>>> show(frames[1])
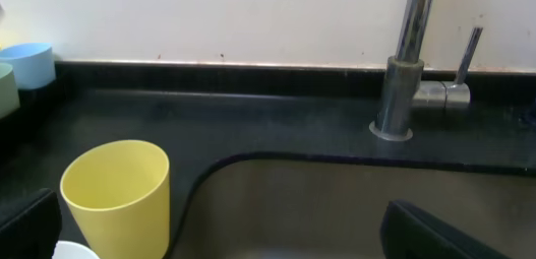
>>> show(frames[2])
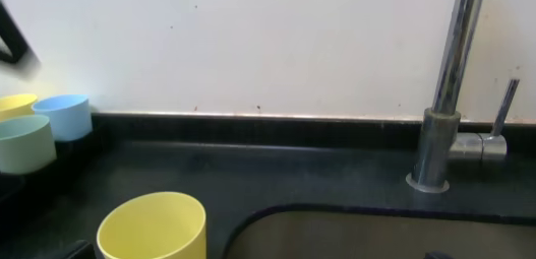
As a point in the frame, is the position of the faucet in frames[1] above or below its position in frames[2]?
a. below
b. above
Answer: b. above
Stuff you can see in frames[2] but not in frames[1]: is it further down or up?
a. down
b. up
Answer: b. up
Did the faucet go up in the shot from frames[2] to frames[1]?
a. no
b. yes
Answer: b. yes
